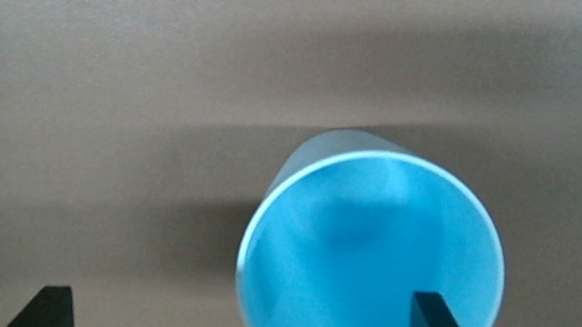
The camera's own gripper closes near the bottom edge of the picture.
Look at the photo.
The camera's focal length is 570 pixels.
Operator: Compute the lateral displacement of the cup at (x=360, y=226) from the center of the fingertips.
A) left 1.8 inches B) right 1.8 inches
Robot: B
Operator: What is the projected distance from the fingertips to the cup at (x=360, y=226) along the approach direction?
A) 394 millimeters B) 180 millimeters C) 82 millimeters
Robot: C
